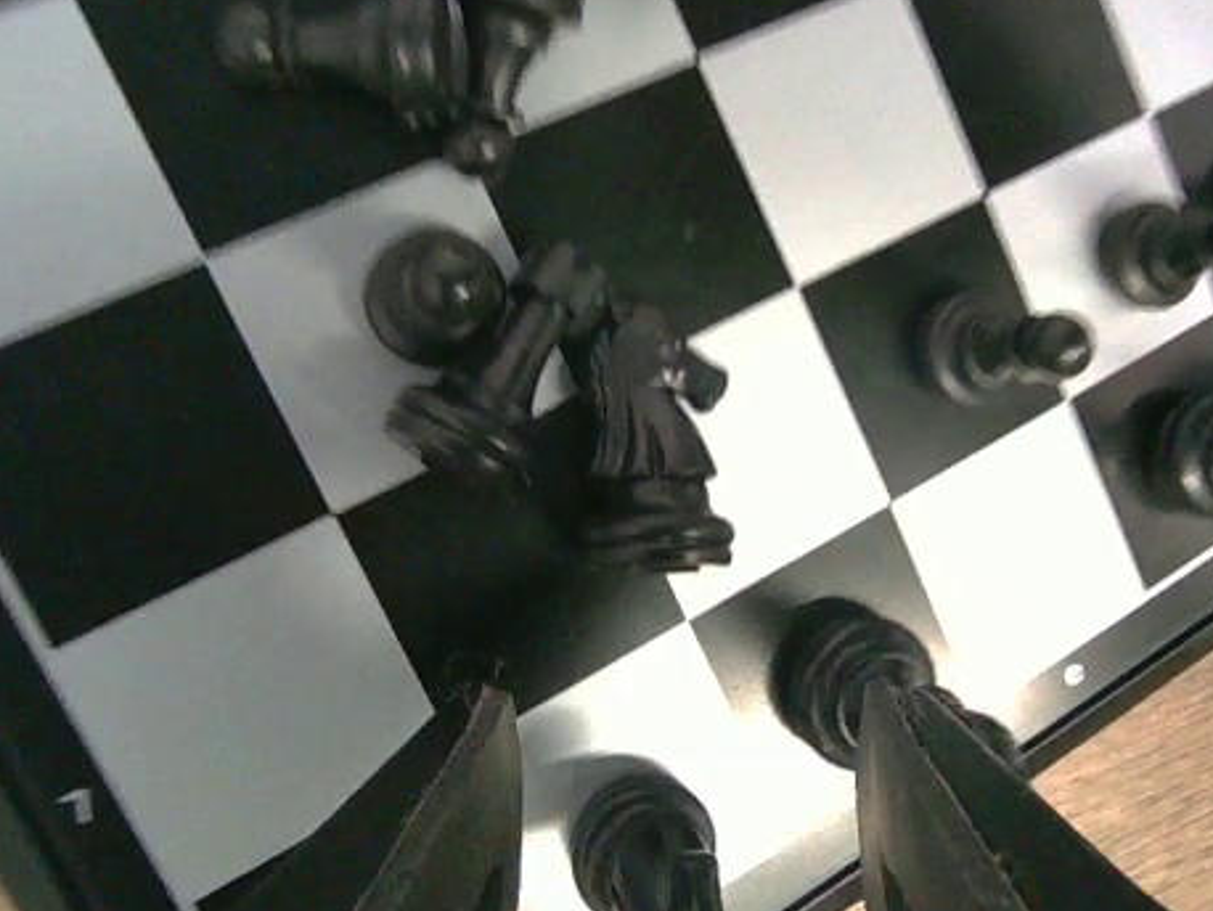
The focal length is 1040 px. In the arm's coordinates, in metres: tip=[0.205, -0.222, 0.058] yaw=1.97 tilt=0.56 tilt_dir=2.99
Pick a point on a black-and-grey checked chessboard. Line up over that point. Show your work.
Black-and-grey checked chessboard: pixel (960, 27)
Where the gripper would land: (606, 668)
Gap right in the picture ≈ 0.050 m
Gap up in the picture ≈ 0.084 m
Picture right, in the arm's axes = (cos(yaw), sin(yaw)) = (cos(1.97), sin(1.97)) = (-0.389, 0.921)
Picture up, in the arm's axes = (-sin(yaw), cos(yaw)) = (-0.921, -0.389)
Move = gap right * picture right + gap up * picture up = 0.050 * (-0.389, 0.921) + 0.084 * (-0.921, -0.389) = (-0.097, 0.013) m
Target = tip + move = (0.205, -0.222) + (-0.097, 0.013) = (0.108, -0.209) m
Length of the move = sqrt((-0.097)^2 + 0.013^2) = 0.098 m
Lined up already (within 0.02 m)? 0.098 >= 0.02, so no
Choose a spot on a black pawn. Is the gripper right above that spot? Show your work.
Black pawn: pixel (642, 840)
Where the gripper would land: (606, 668)
Gap right in the picture ≈ 0.002 m
Gap up in the picture ≈ -0.017 m
Picture right, in the arm's axes = (cos(yaw), sin(yaw)) = (cos(1.97), sin(1.97)) = (-0.389, 0.921)
Picture up, in the arm's axes = (-sin(yaw), cos(yaw)) = (-0.921, -0.389)
Move = gap right * picture right + gap up * picture up = 0.002 * (-0.389, 0.921) + (-0.017) * (-0.921, -0.389) = (0.015, 0.008) m
Target = tip + move = (0.205, -0.222) + (0.015, 0.008) = (0.220, -0.214) m
Length of the move = sqrt(0.015^2 + 0.008^2) = 0.017 m
Lined up (within 0.02 m)? 0.017 < 0.02, so yes
